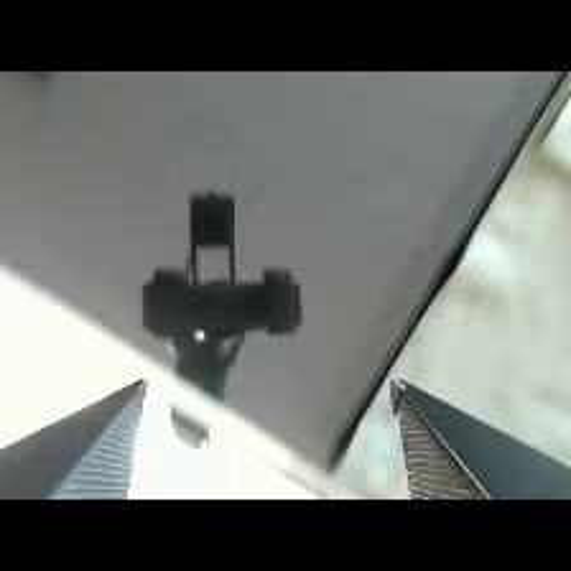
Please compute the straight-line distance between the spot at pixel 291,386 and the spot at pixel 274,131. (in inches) ~5.2 inches
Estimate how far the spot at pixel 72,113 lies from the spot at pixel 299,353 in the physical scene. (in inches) ~6.5 inches
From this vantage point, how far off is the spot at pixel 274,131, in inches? ~12.1 inches
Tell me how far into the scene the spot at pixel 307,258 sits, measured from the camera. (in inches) ~12.4 inches
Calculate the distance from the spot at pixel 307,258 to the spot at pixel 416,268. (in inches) ~2.3 inches
